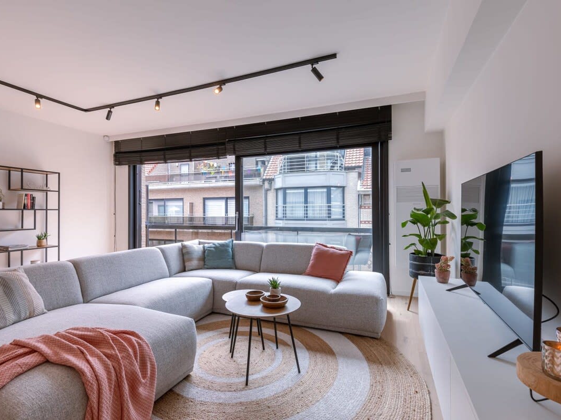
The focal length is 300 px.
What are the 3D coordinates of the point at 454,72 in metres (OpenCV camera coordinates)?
(1.22, -0.97, 2.12)

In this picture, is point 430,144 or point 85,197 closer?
point 430,144

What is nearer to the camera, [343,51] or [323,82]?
[343,51]

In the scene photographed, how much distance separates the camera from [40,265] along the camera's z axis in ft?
7.29

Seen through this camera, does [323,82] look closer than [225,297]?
No

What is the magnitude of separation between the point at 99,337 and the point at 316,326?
6.16 ft

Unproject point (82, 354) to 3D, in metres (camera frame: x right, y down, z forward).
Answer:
(-0.95, 0.69, 1.39)

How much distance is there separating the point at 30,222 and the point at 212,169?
2.70 meters

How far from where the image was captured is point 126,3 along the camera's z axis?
190cm

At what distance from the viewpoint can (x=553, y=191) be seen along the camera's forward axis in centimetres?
125

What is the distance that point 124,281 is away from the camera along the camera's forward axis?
278 cm

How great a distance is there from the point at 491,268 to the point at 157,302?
7.73 feet

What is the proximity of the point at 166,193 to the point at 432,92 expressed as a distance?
4.28 metres

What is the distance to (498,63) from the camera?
5.98 ft

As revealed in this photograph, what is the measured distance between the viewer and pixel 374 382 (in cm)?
197

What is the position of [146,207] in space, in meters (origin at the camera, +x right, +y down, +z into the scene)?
(-2.47, -0.05, 5.37)

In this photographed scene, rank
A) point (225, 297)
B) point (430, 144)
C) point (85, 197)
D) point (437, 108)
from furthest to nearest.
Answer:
point (85, 197) > point (430, 144) > point (437, 108) > point (225, 297)

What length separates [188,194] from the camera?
506 centimetres

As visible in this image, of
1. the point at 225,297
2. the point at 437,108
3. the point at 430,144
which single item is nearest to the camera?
the point at 225,297

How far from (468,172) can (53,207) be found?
535 centimetres

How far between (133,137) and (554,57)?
5.45 meters

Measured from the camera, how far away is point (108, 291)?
8.52 feet

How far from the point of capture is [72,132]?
469cm
